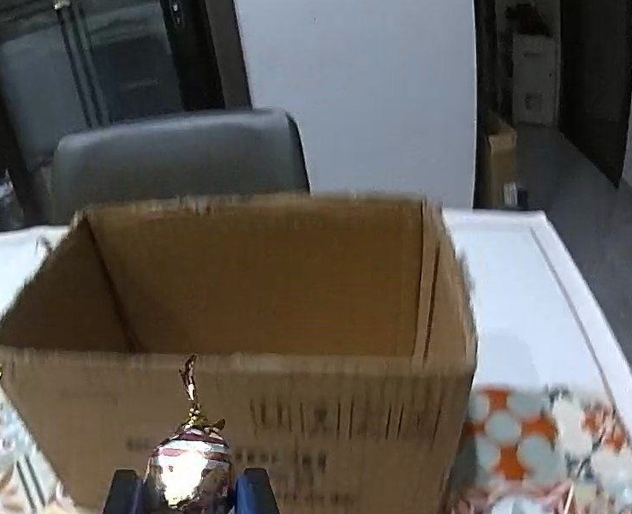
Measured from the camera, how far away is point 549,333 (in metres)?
0.44

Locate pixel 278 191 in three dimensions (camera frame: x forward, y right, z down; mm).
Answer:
(675, -46, -84)

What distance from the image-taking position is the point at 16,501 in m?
0.30

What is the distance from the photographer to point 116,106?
1457 millimetres

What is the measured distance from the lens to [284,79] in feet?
4.27

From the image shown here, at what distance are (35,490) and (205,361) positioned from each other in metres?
0.22

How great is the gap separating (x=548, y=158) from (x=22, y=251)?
2810mm

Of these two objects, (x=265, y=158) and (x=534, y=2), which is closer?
(x=265, y=158)

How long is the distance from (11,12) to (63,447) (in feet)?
5.01

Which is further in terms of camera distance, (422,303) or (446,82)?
(446,82)

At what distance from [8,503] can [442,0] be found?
1311 mm

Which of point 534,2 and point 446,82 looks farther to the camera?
point 534,2

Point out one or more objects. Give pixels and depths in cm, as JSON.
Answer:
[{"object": "shiny foil candy", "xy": [187, 481], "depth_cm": 10.1}]

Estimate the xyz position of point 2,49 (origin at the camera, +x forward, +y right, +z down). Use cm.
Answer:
(133.3, -90.3, -68.7)

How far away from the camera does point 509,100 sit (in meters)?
3.25

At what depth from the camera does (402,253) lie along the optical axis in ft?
1.10

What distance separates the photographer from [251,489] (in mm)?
99

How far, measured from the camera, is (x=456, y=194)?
4.744ft
